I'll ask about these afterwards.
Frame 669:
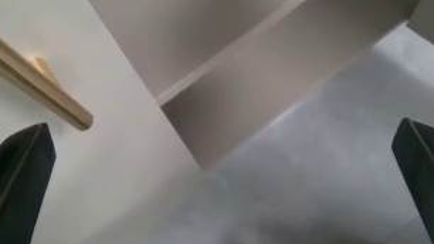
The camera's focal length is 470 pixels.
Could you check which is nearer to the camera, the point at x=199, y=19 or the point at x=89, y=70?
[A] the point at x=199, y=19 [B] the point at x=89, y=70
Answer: B
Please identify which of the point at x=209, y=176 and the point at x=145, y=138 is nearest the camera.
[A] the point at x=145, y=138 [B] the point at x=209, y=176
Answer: A
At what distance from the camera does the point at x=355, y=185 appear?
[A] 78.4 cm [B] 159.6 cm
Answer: A
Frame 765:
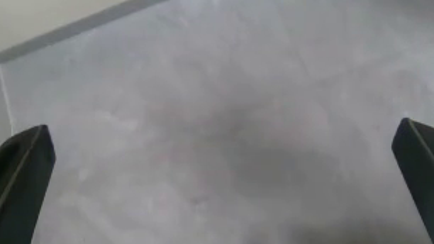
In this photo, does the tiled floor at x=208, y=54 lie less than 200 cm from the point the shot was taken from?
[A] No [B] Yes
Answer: B
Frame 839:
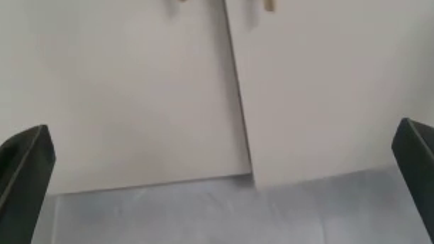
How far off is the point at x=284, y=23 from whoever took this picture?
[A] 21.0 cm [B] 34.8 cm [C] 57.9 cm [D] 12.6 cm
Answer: C
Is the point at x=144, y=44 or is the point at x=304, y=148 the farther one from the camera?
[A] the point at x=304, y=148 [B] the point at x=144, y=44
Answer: A
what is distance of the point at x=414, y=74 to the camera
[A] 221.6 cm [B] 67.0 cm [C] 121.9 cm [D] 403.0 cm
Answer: B
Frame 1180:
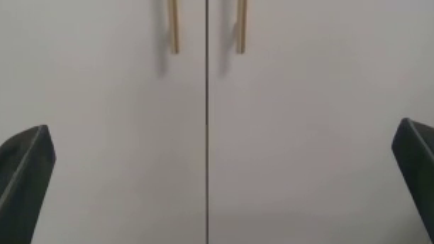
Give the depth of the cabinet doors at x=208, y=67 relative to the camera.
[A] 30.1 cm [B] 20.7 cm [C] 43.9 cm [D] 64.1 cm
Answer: D
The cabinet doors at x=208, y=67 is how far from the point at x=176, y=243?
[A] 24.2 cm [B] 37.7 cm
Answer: B
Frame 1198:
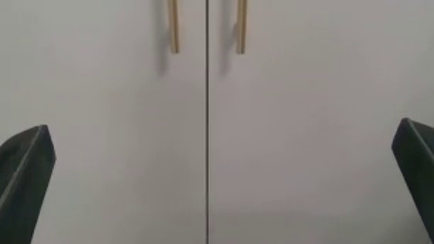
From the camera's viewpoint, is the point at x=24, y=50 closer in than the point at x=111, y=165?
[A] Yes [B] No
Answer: A
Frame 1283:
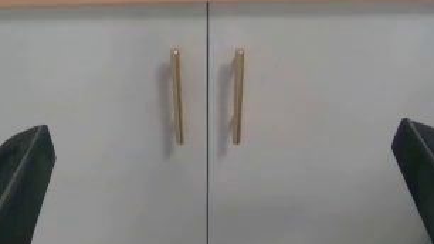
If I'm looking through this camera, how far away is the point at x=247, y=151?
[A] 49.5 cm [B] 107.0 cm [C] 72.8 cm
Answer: C
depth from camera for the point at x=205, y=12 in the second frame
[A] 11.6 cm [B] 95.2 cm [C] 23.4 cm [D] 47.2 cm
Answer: B
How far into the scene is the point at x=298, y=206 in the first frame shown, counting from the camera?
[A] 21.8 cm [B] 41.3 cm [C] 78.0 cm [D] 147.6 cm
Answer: C
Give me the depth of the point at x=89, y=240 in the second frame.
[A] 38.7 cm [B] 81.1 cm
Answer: B
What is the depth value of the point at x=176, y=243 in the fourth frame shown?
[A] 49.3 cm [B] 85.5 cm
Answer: B
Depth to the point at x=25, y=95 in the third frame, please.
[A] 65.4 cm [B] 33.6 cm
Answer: A
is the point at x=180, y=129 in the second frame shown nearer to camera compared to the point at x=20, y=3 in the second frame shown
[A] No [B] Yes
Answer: A
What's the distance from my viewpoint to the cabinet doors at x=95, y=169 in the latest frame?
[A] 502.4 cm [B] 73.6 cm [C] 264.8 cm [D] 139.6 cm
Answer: B
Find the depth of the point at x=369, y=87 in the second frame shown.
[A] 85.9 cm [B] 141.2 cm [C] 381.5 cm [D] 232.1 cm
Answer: A
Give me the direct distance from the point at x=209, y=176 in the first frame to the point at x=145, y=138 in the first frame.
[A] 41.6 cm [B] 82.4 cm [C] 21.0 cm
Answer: A
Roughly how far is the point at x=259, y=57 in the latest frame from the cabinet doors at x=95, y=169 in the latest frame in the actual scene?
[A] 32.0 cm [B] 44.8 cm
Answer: A
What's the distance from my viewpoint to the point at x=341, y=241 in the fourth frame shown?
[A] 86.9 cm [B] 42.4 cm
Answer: A
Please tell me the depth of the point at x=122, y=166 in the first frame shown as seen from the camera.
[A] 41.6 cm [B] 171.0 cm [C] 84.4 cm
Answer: A
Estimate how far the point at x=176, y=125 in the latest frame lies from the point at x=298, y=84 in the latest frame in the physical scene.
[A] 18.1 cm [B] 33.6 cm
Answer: A
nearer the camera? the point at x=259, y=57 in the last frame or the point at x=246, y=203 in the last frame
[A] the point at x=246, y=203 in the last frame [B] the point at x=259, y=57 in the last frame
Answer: B
